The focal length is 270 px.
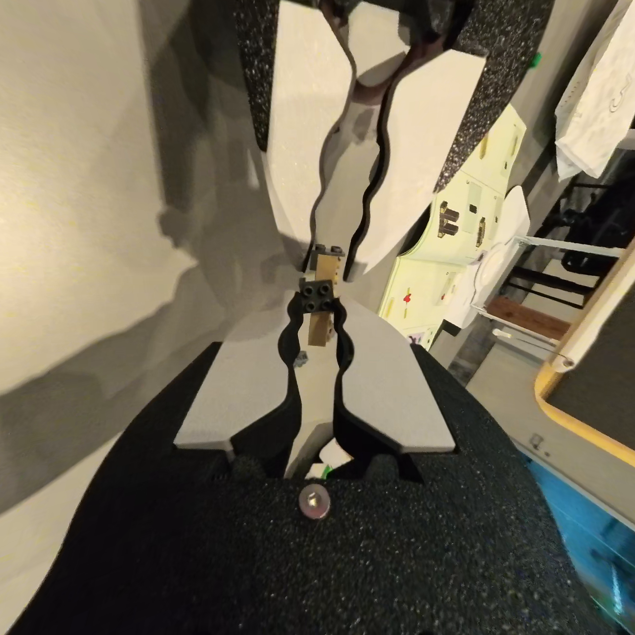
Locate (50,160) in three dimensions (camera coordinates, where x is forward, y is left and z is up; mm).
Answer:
(122, 122, 72)

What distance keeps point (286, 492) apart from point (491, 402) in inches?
159.73

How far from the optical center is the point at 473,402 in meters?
0.073

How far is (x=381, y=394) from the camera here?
0.075 m

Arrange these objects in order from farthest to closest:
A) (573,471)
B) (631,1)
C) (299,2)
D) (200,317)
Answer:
(573,471) > (631,1) > (200,317) > (299,2)

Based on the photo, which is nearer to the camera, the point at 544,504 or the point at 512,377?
the point at 544,504

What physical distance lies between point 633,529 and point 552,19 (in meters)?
3.938

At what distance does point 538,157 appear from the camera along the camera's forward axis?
1.328 feet

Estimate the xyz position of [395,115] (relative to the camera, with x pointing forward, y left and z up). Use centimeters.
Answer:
(9.4, -2.8, 7.1)

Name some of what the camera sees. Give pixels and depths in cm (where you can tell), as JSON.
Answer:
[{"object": "tan brick", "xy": [325, 273], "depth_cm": 13.0}, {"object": "open instruction booklet", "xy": [464, 240], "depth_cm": 33.1}, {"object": "black plate", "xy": [326, 251]}]

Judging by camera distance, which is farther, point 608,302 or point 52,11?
point 608,302

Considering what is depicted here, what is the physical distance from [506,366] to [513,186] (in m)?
3.658

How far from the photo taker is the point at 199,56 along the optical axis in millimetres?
136

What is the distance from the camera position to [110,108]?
0.126 metres

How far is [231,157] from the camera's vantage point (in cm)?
16.5

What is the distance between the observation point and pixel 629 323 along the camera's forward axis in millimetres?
334

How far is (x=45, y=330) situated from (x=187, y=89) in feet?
0.495

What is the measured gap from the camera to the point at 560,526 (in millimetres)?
2917
